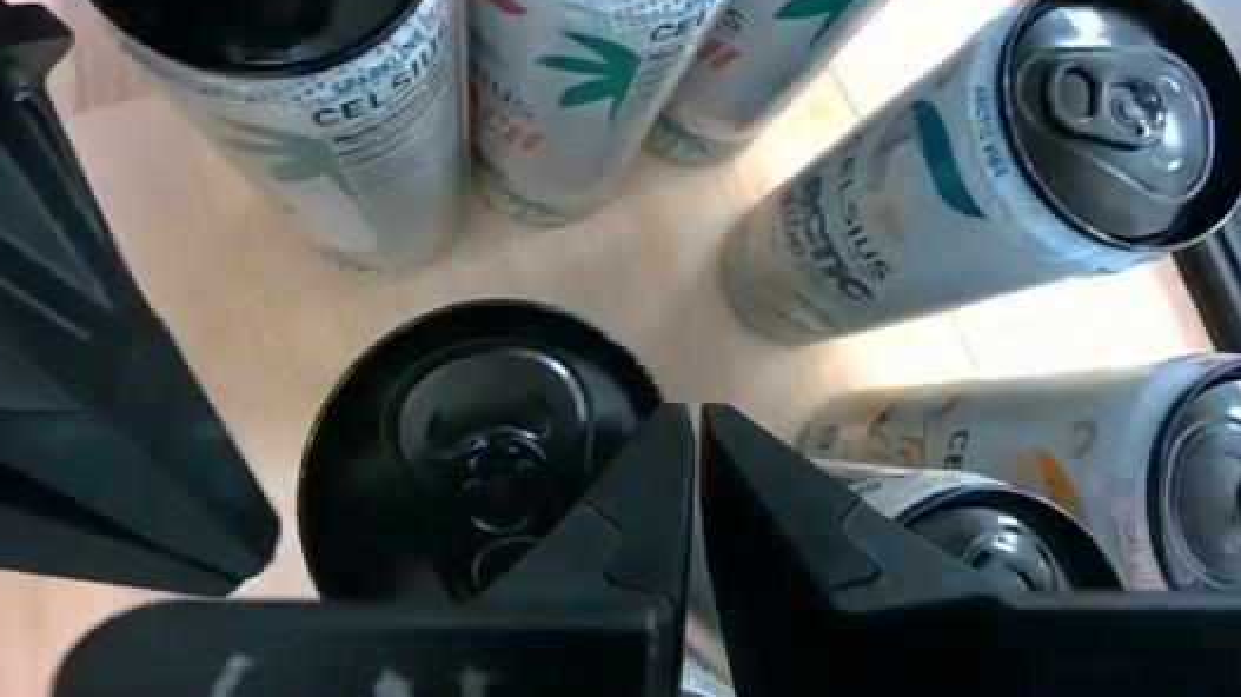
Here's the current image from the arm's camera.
the tall can seen at 1051,166 physical width: 4.7 centimetres.
length estimate for the tall can seen at 1051,166: 15.7 centimetres.
distance camera to the tall can seen at 1051,166: 13.4 centimetres.
nearest pick (the black-topped can seen at 490,403, the slim silver can seen at 1213,455): The black-topped can.
